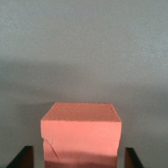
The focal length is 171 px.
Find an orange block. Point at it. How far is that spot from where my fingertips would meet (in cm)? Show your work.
Where the fingertips would meet: pixel (79, 158), depth: about 16.4 cm
Orange block: pixel (80, 140), depth: about 12.1 cm
Forward = object depth - fingertip depth = 12.1 - 16.4 = -4.3 cm
Right of the fingertips: about 0.4 cm
Down from the fingertips: about -2.9 cm
Straight-line distance = sqrt(forward^2 + right^2 + down^2) = sqrt((-4.3)^2 + 0.4^2 + (-2.9)^2) = 5.2 cm
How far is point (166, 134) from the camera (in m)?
0.180
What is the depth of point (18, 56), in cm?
16.5
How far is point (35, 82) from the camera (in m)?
0.169
